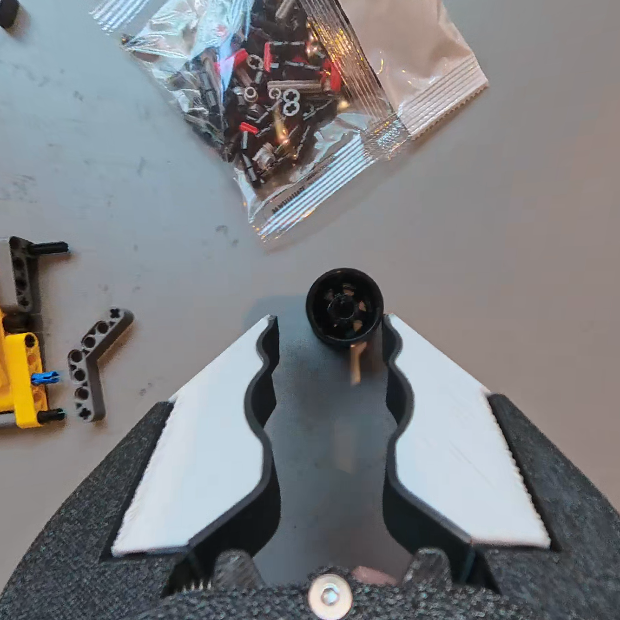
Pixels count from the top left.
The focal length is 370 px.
Query: Would you say the round black wheel at 344,307 sits under 6 centimetres away from the camera? Return a boolean.
Result: False
Query: If I'm looking through this camera, how far away is the point at 273,177 (centimeters)?
Result: Approx. 17.7 centimetres.
Query: Work out how far the point at 571,552 is from the camera's viewpoint. [centimeters]
Result: Approx. 5.3 centimetres.
